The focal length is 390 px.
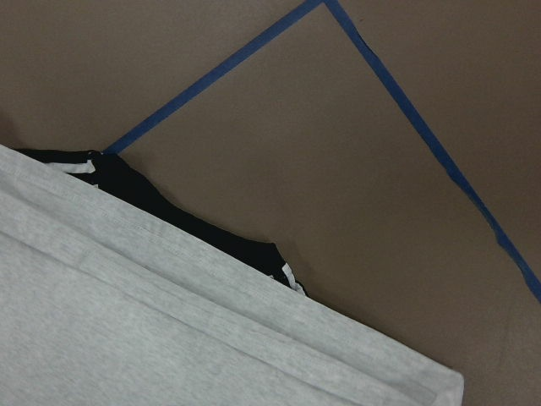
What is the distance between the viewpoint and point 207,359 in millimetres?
334

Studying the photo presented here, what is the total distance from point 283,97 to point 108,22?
173 mm

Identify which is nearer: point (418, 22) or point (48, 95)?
point (418, 22)

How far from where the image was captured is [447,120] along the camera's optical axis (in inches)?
12.87

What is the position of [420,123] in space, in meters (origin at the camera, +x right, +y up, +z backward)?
(0.125, 0.066, -0.329)

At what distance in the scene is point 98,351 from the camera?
344 millimetres

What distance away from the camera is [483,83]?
32.5 centimetres

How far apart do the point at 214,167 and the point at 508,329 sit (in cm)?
28.2

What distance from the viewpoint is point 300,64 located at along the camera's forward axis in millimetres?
338

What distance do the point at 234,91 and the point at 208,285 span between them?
0.557 ft

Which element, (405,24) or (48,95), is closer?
(405,24)

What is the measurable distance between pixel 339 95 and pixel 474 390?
27.2 centimetres

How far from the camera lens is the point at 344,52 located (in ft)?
1.099

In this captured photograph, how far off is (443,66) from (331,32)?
0.098 m

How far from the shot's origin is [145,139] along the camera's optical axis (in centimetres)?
34.7

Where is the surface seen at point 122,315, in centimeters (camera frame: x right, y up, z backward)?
(-13.1, -10.0, -34.4)

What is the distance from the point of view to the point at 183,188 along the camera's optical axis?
345 millimetres

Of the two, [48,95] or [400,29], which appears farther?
[48,95]

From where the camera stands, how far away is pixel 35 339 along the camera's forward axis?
351mm

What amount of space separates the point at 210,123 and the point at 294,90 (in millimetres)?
79

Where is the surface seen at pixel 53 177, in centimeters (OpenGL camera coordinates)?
(-19.3, 2.2, -34.5)
